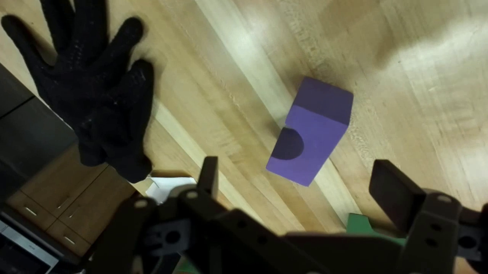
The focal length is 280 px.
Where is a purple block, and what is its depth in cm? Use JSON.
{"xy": [319, 114], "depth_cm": 17.8}
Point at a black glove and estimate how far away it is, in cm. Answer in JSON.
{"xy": [87, 70], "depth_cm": 26.0}
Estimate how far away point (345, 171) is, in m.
0.255
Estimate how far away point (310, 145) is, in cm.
19.6
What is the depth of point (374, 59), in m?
0.180
